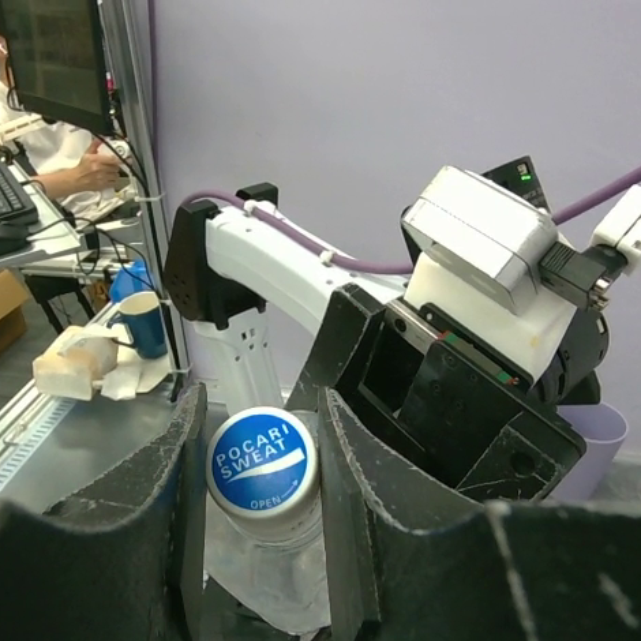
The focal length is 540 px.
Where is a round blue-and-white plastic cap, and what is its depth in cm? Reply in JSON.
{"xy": [263, 457], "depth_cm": 10.7}
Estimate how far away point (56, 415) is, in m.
0.917
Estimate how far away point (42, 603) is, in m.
0.030
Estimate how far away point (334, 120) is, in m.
0.685
